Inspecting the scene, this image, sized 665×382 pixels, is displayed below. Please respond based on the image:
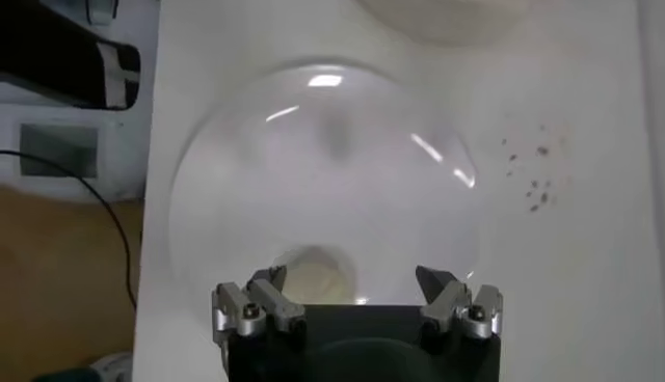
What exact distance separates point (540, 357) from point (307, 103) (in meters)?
0.390

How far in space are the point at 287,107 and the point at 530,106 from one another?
0.976 ft

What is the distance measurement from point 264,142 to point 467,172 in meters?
0.223

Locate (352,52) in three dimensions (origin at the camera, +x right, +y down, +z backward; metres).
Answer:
(0.019, -0.162, -0.393)

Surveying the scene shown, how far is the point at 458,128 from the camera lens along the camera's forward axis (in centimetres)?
40.1

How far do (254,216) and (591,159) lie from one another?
16.37 inches

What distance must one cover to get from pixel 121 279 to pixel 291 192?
97.5cm

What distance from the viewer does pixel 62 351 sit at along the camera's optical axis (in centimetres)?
101.8

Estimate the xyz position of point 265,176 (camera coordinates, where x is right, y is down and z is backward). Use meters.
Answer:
(-0.075, -0.016, -0.360)

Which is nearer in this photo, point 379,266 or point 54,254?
point 379,266

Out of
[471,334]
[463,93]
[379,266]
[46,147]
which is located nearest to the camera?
[471,334]

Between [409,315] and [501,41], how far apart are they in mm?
399

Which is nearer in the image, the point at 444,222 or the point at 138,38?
the point at 444,222

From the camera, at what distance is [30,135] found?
0.825 m

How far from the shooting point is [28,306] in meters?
1.017

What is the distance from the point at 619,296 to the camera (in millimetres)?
408

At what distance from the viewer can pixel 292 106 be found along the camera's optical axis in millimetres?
361

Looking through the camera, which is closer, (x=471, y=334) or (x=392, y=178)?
(x=471, y=334)

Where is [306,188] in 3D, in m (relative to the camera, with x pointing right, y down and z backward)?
(-0.033, -0.004, -0.366)

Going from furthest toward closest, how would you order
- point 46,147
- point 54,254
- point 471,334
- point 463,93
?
point 54,254
point 46,147
point 463,93
point 471,334

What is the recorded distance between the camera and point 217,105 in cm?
36.6

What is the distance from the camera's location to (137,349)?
1.082 feet

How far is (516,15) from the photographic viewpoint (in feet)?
1.398
